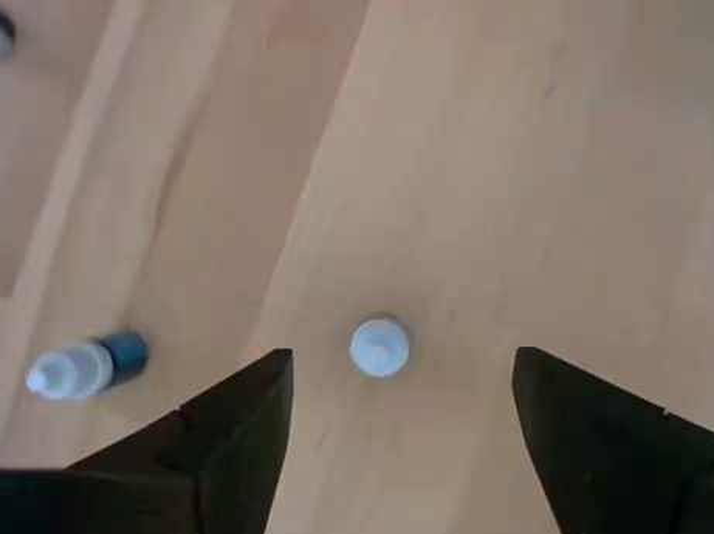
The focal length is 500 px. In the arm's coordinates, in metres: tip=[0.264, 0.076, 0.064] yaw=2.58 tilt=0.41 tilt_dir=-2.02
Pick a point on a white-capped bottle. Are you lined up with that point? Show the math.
White-capped bottle: pixel (380, 347)
Where the gripper would land: (404, 352)
Error right in the picture ~ -0.008 m
Error up in the picture ~ 0.001 m
Picture right, in the arm's axes = (cos(yaw), sin(yaw)) = (cos(2.58), sin(2.58)) = (-0.846, 0.533)
Picture up, in the arm's axes = (-sin(yaw), cos(yaw)) = (-0.533, -0.846)
Move = error right * picture right + error up * picture up = -0.008 * (-0.846, 0.533) + 0.001 * (-0.533, -0.846) = (0.006, -0.005) m
New position = tip + move = (0.264, 0.076) + (0.006, -0.005) = (0.270, 0.071) m
Length of the move = sqrt(0.006**2 + (-0.005)**2) = 0.008 m
Lined up (within 0.02 m)? 0.008 < 0.02, so yes
